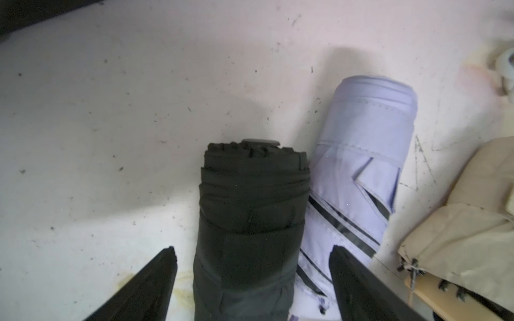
Between the lilac umbrella at pixel [367, 144] and the black umbrella at pixel [250, 195], which has the smaller pixel column number, counting from the image's left edge: the black umbrella at pixel [250, 195] or the lilac umbrella at pixel [367, 144]?
the black umbrella
In a left-right flipped copy of this image, is the lilac umbrella at pixel [367, 144] to the right or left of the gripper?
left
